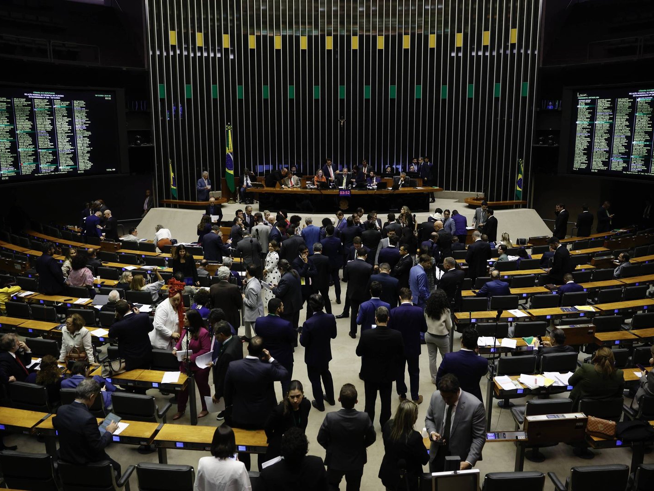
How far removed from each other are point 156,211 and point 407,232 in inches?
393

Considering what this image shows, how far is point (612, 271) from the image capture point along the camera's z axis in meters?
10.1

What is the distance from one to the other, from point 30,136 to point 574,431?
1366 cm

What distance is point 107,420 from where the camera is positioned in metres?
4.61

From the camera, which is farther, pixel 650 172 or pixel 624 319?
pixel 650 172

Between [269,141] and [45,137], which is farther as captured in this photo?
[269,141]

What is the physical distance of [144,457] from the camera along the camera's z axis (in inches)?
223

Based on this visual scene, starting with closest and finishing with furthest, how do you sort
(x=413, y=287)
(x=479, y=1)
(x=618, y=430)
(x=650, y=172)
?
1. (x=618, y=430)
2. (x=413, y=287)
3. (x=650, y=172)
4. (x=479, y=1)

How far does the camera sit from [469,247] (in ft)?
32.2

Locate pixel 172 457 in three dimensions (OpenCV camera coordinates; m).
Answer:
(-1.56, 2.13, 5.71)

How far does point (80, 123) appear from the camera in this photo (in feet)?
49.6

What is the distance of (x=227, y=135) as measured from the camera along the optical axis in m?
18.3

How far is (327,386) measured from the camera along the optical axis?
6.43m

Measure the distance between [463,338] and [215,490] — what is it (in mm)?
2466

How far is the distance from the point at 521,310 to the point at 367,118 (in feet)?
42.2

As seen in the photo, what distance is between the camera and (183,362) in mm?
6020

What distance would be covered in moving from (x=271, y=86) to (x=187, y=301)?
41.7 ft

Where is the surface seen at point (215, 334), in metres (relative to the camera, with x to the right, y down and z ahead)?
(-1.06, 0.84, 5.40)

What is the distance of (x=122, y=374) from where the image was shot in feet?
19.6

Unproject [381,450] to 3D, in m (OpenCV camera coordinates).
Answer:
(0.55, 2.06, 5.71)

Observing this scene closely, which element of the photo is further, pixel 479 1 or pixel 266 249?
pixel 479 1

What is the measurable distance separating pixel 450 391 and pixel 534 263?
23.9ft

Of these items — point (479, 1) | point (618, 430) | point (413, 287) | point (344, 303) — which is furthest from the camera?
point (479, 1)
